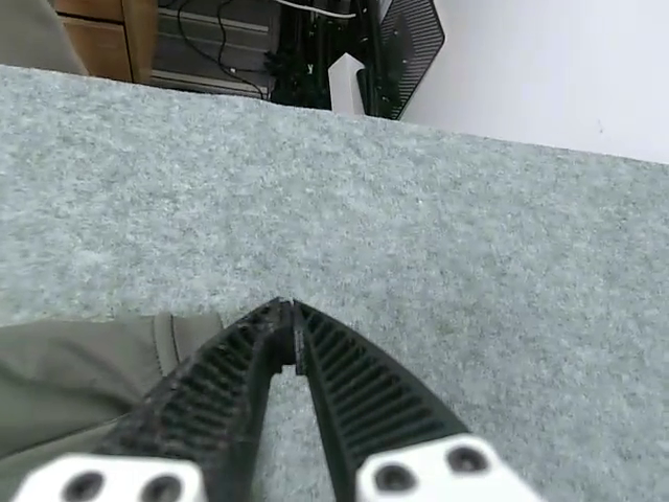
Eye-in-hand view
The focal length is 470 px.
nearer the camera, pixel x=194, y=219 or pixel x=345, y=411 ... pixel x=345, y=411
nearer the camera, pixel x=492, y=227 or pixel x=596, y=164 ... pixel x=492, y=227
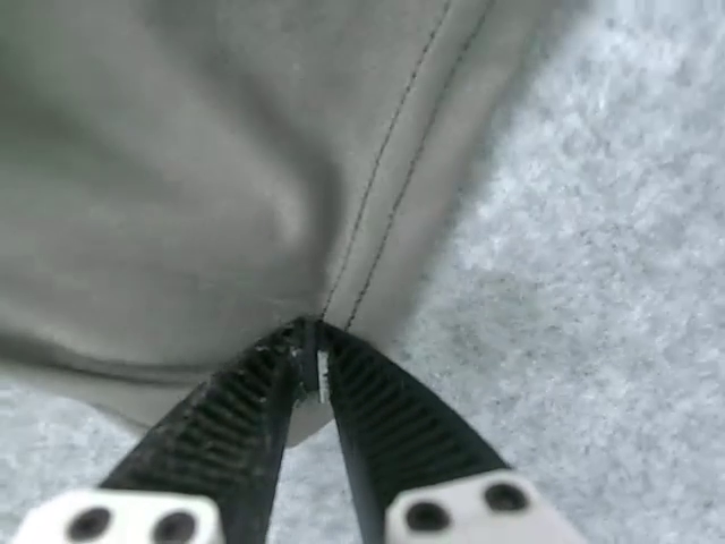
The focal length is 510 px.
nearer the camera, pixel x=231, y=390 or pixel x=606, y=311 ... pixel x=231, y=390
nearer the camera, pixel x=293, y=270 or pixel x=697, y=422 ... pixel x=293, y=270
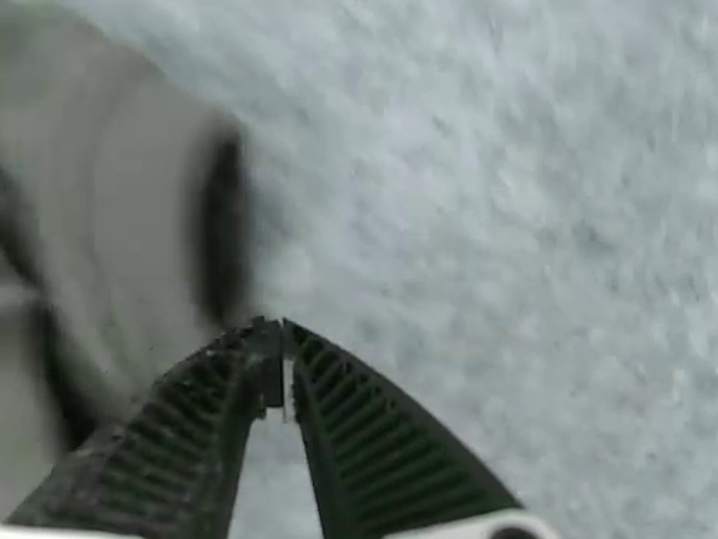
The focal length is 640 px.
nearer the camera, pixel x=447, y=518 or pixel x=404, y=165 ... pixel x=447, y=518
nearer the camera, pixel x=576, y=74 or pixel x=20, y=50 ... pixel x=20, y=50
